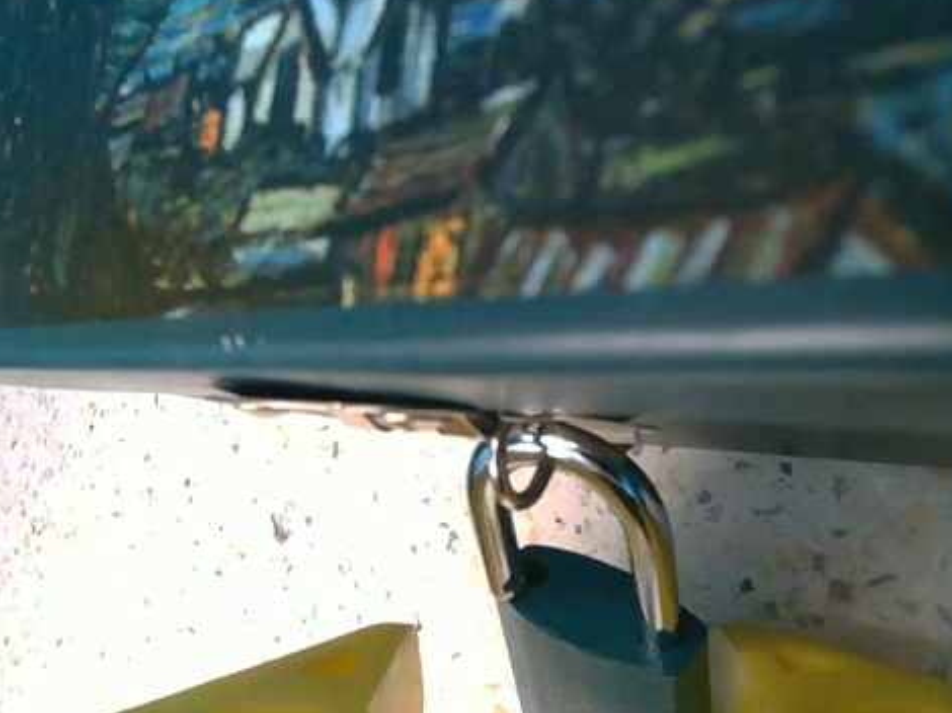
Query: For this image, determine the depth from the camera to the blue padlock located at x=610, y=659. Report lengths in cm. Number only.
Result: 7.6
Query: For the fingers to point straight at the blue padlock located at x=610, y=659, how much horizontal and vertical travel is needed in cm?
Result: 0.4 right and 1.3 up
